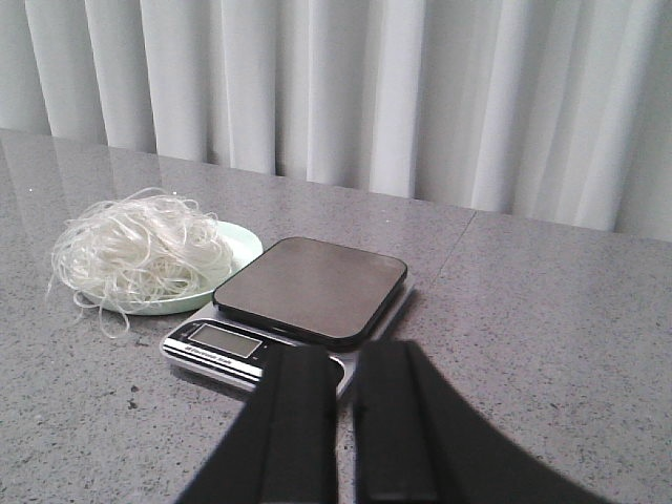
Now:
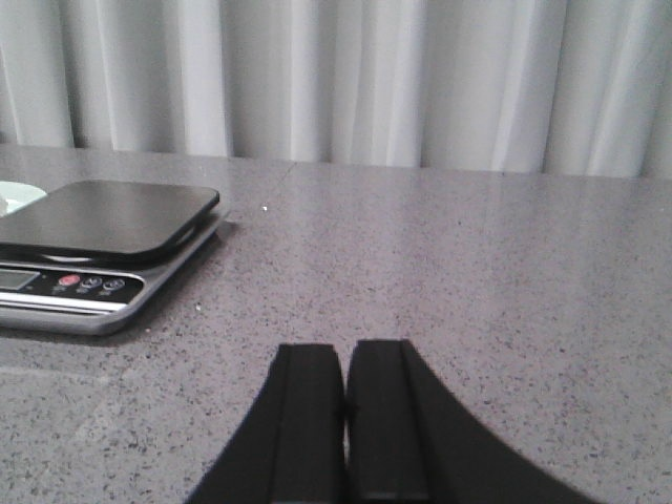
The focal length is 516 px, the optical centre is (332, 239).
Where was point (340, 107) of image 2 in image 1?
[530, 160]
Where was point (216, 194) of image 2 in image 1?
[405, 268]
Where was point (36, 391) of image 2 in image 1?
hidden
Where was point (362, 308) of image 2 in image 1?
[544, 428]
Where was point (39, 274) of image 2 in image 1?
[261, 343]
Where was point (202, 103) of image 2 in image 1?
[390, 145]
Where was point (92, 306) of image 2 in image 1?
hidden
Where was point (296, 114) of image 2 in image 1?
[482, 164]
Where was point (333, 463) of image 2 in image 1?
on the gripper
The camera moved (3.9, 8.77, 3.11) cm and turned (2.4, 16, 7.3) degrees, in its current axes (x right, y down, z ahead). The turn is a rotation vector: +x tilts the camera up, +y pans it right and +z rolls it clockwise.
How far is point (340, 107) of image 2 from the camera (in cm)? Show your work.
Match in image 1: (530, 160)
Lens distortion: small
With the camera's turn undone = (530, 160) rotated by (-2.4, -16, -7.3) degrees = (367, 172)
Disparity in y = 172 - 107 = 65 px
Pixels from centre = 172 - 239 = -67 px
Depth = (focal length × move down - pixels from centre × move ahead) / disparity = (516 × 8.77 - (-67) × 3.11) / 65 = (4525.32 - (-208.37)) / 65 = 4733.69 / 65 = 72.8 cm
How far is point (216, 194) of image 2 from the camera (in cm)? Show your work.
Match in image 1: (405, 268)
Lens distortion: small
With the camera's turn undone = (405, 268) rotated by (-2.4, -16, -7.3) degrees = (265, 289)
Disparity in y = 289 - 194 = 95 px
Pixels from centre = 289 - 239 = 50 px
Depth = (focal length × move down - pixels from centre × move ahead) / disparity = (516 × 8.77 - 50 × 3.11) / 95 = (4525.32 - 155.5) / 95 = 4369.82 / 95 = 46.0 cm
